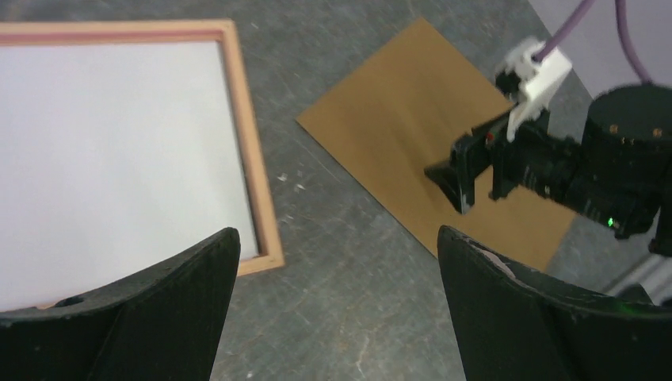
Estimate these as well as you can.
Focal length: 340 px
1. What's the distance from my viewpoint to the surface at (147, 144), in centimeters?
40.5 centimeters
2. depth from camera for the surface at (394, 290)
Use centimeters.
43.3 centimeters
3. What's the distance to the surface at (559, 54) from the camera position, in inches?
11.1 inches
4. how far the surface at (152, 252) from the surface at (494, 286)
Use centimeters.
37.8 centimeters
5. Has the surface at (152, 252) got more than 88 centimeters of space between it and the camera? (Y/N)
N
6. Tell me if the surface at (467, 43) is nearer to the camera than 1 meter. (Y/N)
Y
